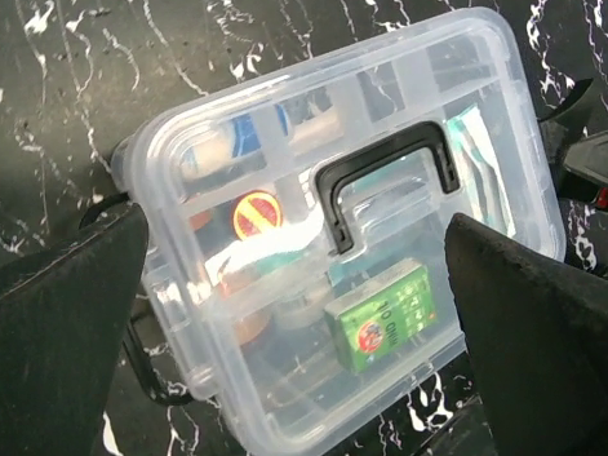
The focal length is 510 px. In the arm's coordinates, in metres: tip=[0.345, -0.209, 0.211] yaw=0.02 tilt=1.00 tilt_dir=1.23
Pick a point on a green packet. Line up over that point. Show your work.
Green packet: at (386, 314)
Going straight down, the gripper lands at: (220, 211)
Gap right in the picture: about 0.086 m
Gap up in the picture: about -0.053 m
Picture right, in the arm's axes = (cos(yaw), sin(yaw)) = (cos(0.02), sin(0.02)) = (1.000, 0.020)
Picture up, in the arm's axes = (-sin(yaw), cos(yaw)) = (-0.020, 1.000)
Move = gap right * picture right + gap up * picture up = 0.086 * (1.000, 0.020) + (-0.053) * (-0.020, 1.000) = (0.087, -0.051) m
New position = tip + move = (0.345, -0.209) + (0.087, -0.051) = (0.432, -0.260) m
Length of the move = sqrt(0.087^2 + (-0.051)^2) = 0.101 m
Lined up to begin with (within 0.02 m)? 0.101 >= 0.02, so no
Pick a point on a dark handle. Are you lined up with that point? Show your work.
Dark handle: at (384, 153)
Going straight down, the gripper lands at: (220, 211)
Gap right in the picture: about 0.079 m
Gap up in the picture: about 0.025 m
Picture right, in the arm's axes = (cos(yaw), sin(yaw)) = (cos(0.02), sin(0.02)) = (1.000, 0.020)
Picture up, in the arm's axes = (-sin(yaw), cos(yaw)) = (-0.020, 1.000)
Move = gap right * picture right + gap up * picture up = 0.079 * (1.000, 0.020) + 0.025 * (-0.020, 1.000) = (0.079, 0.027) m
New position = tip + move = (0.345, -0.209) + (0.079, 0.027) = (0.424, -0.182) m
Length of the move = sqrt(0.079^2 + 0.027^2) = 0.083 m
Lined up (within 0.02 m)? 0.083 >= 0.02, so no
